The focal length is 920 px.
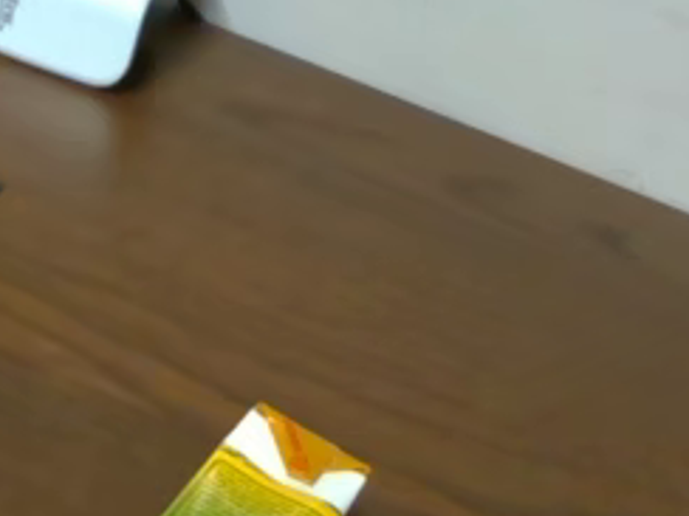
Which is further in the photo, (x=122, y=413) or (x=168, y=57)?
(x=168, y=57)

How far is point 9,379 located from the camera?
312mm

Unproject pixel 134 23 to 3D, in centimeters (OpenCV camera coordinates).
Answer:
(-10.8, -12.0, 46.2)

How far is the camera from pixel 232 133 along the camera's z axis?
1.643ft

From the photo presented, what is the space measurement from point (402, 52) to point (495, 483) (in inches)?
12.86

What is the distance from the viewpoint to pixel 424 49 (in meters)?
0.589

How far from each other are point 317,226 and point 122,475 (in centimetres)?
18.8

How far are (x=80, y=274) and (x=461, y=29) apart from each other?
31.6cm

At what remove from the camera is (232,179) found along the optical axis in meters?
0.465

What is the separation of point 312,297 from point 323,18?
252 mm

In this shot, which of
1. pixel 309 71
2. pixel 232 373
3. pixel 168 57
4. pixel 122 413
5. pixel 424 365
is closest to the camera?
pixel 122 413

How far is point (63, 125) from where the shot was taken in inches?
17.79

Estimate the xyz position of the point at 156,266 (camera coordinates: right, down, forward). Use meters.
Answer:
(-0.080, 0.003, 0.388)

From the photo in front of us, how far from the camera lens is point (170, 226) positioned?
41.4 centimetres

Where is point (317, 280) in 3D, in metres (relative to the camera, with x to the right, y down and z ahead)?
(-0.012, 0.010, 0.419)

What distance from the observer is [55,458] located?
0.961 ft

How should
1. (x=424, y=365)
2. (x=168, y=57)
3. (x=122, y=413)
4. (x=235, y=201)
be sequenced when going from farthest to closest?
(x=168, y=57)
(x=235, y=201)
(x=424, y=365)
(x=122, y=413)

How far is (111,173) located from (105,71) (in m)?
0.076

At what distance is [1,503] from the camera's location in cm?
27.4

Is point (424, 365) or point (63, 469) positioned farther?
point (424, 365)

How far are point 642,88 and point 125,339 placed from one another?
1.238ft

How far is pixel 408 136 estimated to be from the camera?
57.3 cm

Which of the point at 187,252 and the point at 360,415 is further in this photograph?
the point at 187,252
